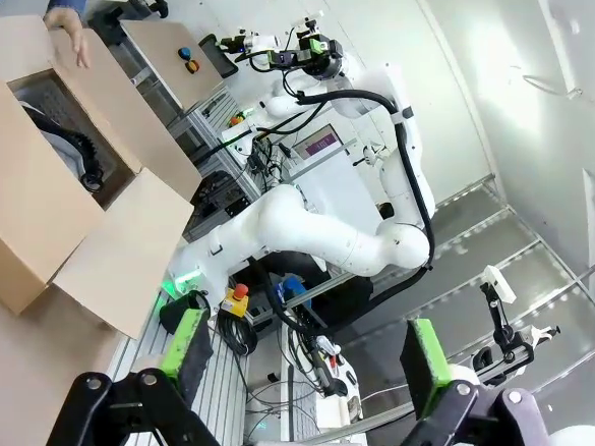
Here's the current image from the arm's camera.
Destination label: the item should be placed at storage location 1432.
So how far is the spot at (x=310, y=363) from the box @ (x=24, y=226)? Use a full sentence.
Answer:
Measured point to point, the spot at (x=310, y=363) and the box @ (x=24, y=226) are 1.1 m apart.
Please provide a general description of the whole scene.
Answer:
The view is tilted and shows an indoor workspace with a white robot arm, black cables and metal framing. An open cardboard container with dark contents is on the left, and part of a person's hand is visible near the upper left. Dark gripper fingers with green pads appear along the bottom edge.
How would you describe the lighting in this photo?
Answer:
Bright, with glare on the wall.
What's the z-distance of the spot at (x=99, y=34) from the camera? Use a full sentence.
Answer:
The distance from the camera to the spot at (x=99, y=34) is 2.4 m.
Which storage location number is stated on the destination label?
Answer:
Storage location 1432.
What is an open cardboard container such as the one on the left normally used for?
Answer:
It is normally used for storing or transporting items.
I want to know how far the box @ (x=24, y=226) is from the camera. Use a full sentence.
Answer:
From the lens, the box @ (x=24, y=226) is about 0.3 m away.
